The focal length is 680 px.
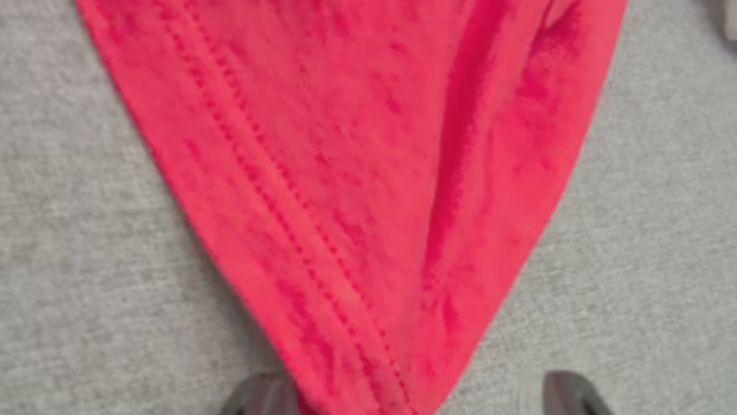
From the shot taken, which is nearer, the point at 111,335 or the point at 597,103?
the point at 111,335

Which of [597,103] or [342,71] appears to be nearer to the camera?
[342,71]

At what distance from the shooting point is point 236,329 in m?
0.109

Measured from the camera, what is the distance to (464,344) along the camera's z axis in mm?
121

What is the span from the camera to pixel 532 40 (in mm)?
152

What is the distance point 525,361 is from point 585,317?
0.92 inches

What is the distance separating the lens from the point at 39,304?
9.7cm

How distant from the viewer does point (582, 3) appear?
0.590 feet

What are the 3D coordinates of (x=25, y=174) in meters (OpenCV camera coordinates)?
(-0.049, -0.004, 0.105)

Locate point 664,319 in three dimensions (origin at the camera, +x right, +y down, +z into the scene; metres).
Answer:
(0.074, 0.028, 0.166)

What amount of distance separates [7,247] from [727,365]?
6.54 inches

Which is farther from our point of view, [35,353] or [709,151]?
[709,151]

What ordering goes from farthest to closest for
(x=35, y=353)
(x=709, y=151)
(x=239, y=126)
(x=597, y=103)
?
(x=709, y=151) > (x=597, y=103) > (x=239, y=126) > (x=35, y=353)

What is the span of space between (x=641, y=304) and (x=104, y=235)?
12.1 centimetres

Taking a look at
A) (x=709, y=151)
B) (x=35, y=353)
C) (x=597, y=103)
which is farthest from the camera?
(x=709, y=151)

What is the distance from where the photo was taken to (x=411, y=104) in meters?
0.124

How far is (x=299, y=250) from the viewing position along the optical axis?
11.1 centimetres

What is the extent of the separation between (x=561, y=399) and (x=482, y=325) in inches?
1.37

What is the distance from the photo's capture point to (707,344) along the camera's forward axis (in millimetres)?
170

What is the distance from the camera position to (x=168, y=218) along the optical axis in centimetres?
11.2

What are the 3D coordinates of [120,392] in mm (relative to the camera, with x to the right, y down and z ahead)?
(-35, 26, 97)

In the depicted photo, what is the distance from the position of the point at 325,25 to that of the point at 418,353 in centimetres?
5.9

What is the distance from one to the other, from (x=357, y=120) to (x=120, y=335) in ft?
0.170
